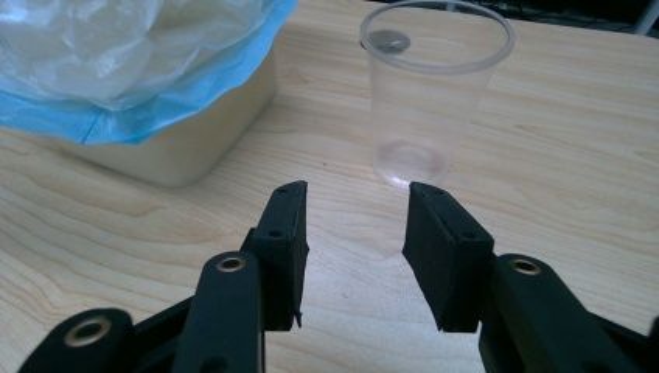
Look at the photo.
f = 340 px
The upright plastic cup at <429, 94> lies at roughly 0.155 meters from the camera.
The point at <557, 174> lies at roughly 0.218 meters from the camera.
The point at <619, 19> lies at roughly 1.604 meters from the camera.
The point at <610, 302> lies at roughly 0.168 meters from the camera.
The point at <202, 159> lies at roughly 0.223 meters from the camera.
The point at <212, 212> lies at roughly 0.213 meters from the camera.
